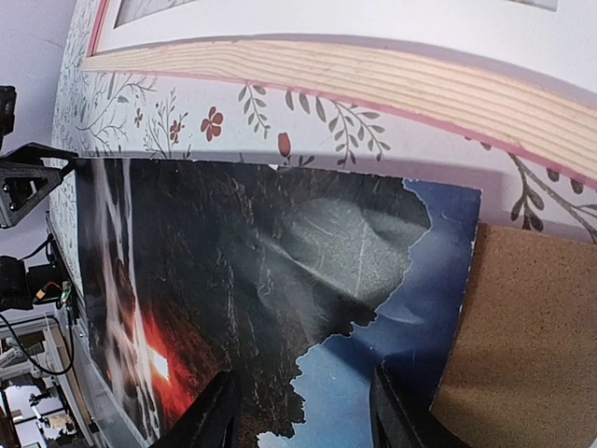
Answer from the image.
Identify the one closer to the camera: the point at x=118, y=166 or the point at x=186, y=208.
[A] the point at x=118, y=166 [B] the point at x=186, y=208
B
How much extra depth does the point at x=173, y=337 have over the point at x=318, y=389?
[A] 6.9 cm [B] 3.4 cm [C] 14.1 cm [D] 28.7 cm
A
Which is closest to the camera between the point at x=509, y=287 and the point at x=369, y=34?
[A] the point at x=369, y=34 [B] the point at x=509, y=287
B
Depth estimate for the point at x=389, y=239, please.
[A] 5.6 cm [B] 8.7 cm
B
